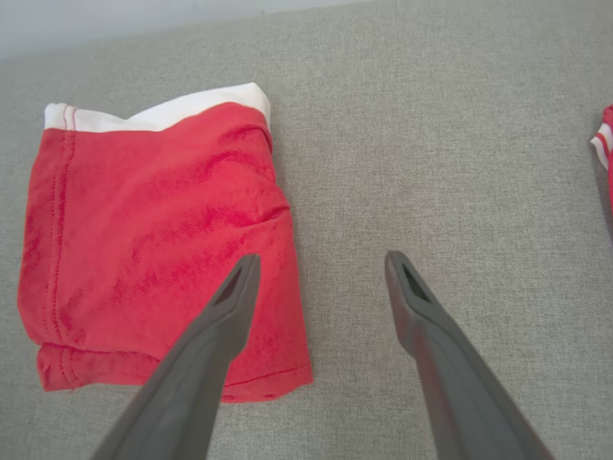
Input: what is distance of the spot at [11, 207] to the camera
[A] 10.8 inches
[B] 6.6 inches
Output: A
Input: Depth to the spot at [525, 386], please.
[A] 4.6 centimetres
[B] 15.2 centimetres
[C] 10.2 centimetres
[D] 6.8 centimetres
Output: B
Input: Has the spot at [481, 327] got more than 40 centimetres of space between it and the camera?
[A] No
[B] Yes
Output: A
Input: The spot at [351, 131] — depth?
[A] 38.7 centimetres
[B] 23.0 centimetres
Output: B
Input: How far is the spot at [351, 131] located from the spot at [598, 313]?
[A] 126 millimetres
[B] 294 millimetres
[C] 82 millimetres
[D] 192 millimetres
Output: D
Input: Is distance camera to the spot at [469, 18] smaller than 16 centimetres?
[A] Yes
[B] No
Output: B
